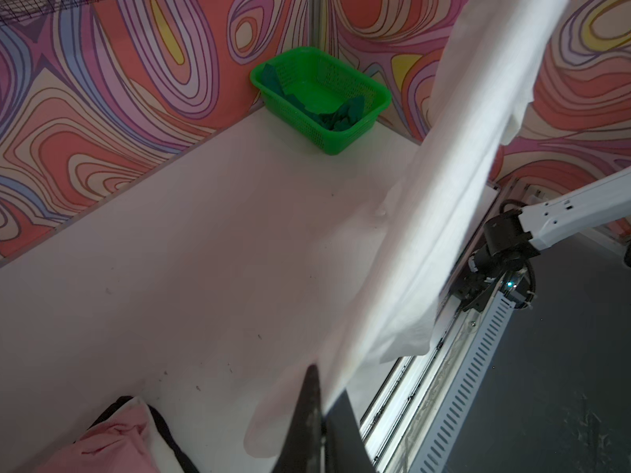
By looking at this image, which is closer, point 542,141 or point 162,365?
point 162,365

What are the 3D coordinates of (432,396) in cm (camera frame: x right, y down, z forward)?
(20.2, 25.8, 45.8)

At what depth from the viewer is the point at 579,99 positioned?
1.756 feet

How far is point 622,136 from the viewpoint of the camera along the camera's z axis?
1.726 feet

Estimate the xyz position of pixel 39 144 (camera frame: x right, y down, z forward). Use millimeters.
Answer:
(-542, -170, 528)

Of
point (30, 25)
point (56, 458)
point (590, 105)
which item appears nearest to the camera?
point (56, 458)

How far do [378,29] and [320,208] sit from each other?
20.18 inches

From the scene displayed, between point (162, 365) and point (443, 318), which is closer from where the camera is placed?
point (162, 365)

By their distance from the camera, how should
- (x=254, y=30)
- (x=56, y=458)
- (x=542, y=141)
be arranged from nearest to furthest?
(x=56, y=458)
(x=542, y=141)
(x=254, y=30)

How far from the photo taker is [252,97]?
84.0 cm

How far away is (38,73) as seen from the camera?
1.564 ft

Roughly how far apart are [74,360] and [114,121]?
463 millimetres

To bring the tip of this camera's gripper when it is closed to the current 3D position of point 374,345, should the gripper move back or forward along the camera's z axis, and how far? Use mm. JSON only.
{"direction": "back", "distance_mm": 18}

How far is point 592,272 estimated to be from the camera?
580 millimetres

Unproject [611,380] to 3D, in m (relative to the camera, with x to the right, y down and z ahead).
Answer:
(0.535, 0.243, 0.471)

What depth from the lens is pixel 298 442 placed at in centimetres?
6.3

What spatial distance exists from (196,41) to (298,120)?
0.292 metres

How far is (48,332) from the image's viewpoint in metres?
0.494

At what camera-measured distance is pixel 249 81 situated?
0.801 meters

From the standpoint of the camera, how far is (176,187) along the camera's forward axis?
668 millimetres

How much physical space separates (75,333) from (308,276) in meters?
0.437

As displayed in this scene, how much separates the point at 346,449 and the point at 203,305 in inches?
20.55

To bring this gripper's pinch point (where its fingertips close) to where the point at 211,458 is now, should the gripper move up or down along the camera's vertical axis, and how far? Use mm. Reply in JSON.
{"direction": "down", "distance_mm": 265}

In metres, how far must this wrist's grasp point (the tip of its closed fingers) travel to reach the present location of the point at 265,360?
0.424

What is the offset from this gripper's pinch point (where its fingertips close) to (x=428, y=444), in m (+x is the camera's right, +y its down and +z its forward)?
(0.179, 0.261, 0.329)

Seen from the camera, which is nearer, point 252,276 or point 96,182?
point 252,276

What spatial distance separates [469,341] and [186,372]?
0.519 metres
